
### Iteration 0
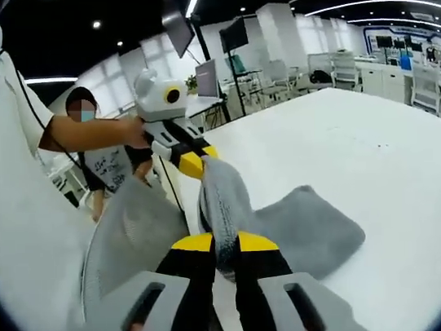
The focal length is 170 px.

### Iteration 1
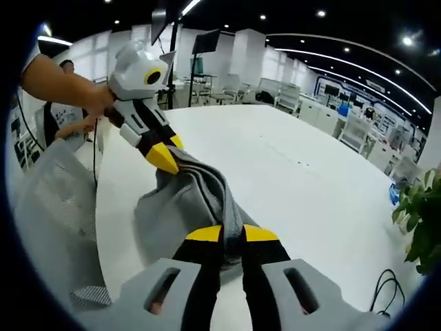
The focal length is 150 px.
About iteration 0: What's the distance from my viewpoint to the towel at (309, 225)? Along the camera's viewing axis, the towel at (309, 225) is 289 mm out.
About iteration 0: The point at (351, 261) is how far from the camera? The point at (351, 261) is at a depth of 194 mm.
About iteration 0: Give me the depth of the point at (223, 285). From where the picture was taken, the point at (223, 285) is about 248 mm away.
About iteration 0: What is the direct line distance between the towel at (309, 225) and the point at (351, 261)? The segment joining the towel at (309, 225) and the point at (351, 261) has a length of 116 mm.
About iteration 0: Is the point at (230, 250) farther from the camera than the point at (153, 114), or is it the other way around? Of the point at (230, 250) and the point at (153, 114), the camera is farther from the point at (153, 114).
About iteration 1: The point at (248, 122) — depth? The camera sees the point at (248, 122) at a depth of 730 mm.
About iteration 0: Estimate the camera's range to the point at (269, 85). Relative to the camera, the point at (269, 85) sits at a depth of 3228 mm.
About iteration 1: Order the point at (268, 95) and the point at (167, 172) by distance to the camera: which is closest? Of the point at (268, 95) and the point at (167, 172), nearest the camera position is the point at (167, 172).
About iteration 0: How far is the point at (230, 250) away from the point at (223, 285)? The distance from the point at (230, 250) to the point at (223, 285) is 214 mm.
